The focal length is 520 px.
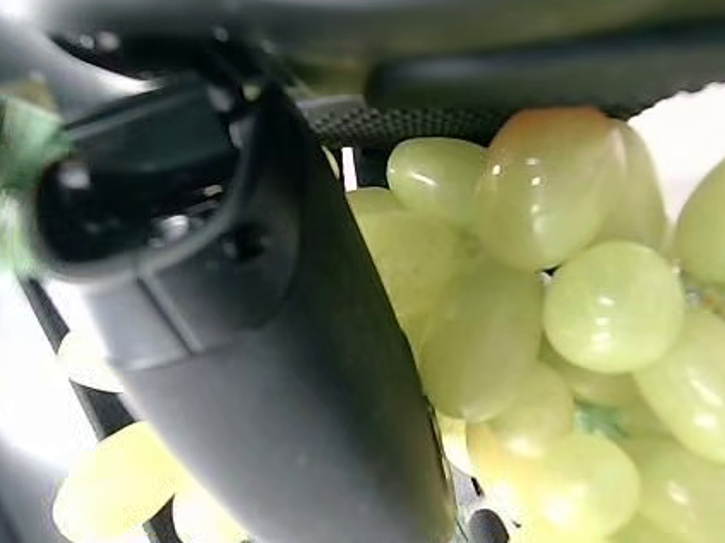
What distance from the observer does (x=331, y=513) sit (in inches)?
3.05

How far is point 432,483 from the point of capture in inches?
3.57

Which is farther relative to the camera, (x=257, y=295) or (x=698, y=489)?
(x=698, y=489)

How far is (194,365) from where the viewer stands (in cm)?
5.9

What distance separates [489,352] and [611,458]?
0.03m

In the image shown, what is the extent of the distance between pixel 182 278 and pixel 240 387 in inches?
0.62

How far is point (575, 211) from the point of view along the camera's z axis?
82 millimetres

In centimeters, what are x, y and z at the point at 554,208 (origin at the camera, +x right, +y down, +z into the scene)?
(3.1, -1.0, 8.1)

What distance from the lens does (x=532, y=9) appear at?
0.162 feet

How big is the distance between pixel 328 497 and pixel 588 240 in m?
0.06

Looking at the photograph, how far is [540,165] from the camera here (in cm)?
8.1

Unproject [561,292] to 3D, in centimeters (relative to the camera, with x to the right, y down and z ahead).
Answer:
(3.4, 0.4, 8.6)

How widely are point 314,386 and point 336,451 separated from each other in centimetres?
1.3

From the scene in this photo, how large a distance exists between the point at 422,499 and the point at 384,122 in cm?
6.8

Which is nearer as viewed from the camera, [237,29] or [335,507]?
[237,29]

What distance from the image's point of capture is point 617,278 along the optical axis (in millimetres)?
81

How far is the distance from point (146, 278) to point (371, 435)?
39 millimetres

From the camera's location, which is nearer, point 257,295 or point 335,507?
point 257,295

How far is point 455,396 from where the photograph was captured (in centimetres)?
9.0

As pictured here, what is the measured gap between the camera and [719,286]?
94mm

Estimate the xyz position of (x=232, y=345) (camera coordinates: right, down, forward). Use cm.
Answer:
(-1.5, 0.8, 5.8)
